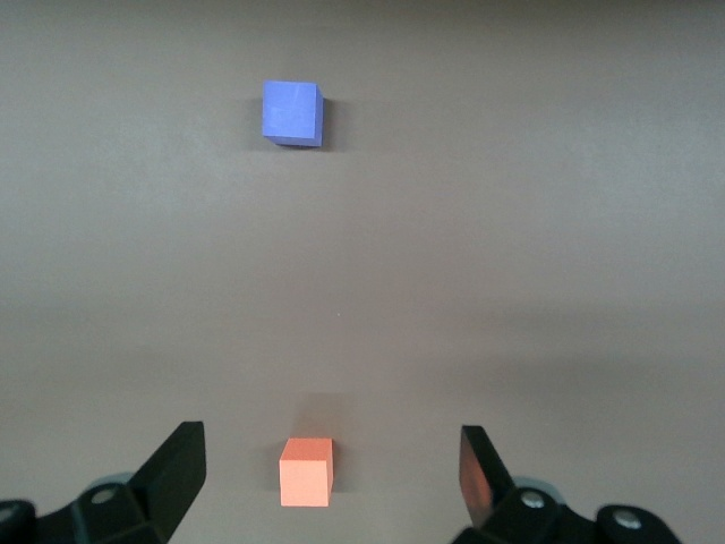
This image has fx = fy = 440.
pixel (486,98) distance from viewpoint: 533 mm
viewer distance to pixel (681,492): 594 mm
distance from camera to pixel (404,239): 560 mm
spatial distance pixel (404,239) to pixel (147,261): 338 mm
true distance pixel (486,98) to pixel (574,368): 366 mm
